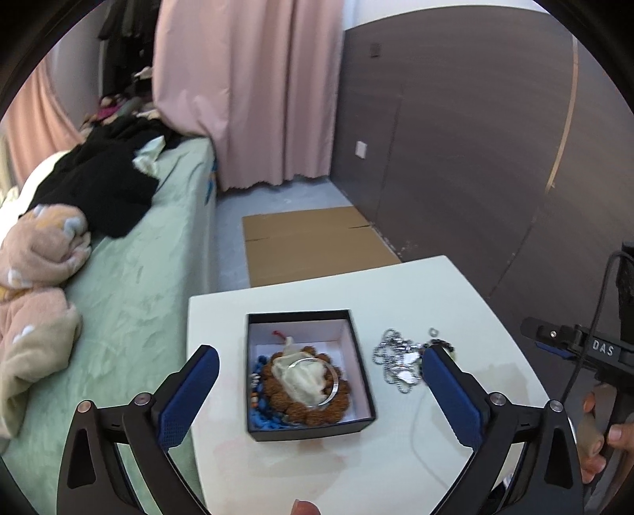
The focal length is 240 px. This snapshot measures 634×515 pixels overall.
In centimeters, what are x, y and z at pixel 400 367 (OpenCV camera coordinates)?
(9.3, 10.4, 25.3)

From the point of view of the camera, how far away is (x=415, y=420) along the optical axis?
20.6 cm

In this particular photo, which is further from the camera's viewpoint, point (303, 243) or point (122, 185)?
point (303, 243)

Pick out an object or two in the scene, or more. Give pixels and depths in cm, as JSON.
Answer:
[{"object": "dark panelled wall", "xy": [476, 159], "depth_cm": 57.7}, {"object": "black jewelry box", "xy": [254, 376], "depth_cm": 20.1}, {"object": "green sheet", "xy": [131, 277], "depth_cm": 31.3}, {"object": "cream pouch", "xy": [305, 376], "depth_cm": 21.3}, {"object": "pink curtain", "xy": [246, 91], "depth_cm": 97.9}, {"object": "white table", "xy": [317, 468], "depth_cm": 16.9}]

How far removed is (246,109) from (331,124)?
56.7 centimetres

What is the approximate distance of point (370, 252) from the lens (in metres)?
1.110

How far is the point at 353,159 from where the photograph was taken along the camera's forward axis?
1310 millimetres

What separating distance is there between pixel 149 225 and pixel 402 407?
1.825 ft

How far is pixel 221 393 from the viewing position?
0.213m

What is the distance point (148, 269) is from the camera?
1.092 feet

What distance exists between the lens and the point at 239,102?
3.294 ft

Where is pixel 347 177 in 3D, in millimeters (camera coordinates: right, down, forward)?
(177, -612, 1426)

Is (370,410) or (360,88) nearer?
(370,410)

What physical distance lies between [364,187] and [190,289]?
114.0 centimetres

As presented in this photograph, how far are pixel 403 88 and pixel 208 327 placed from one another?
1.103 meters

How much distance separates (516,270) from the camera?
52.3cm

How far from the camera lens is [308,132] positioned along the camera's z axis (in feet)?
4.391

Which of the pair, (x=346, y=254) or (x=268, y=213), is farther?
(x=268, y=213)
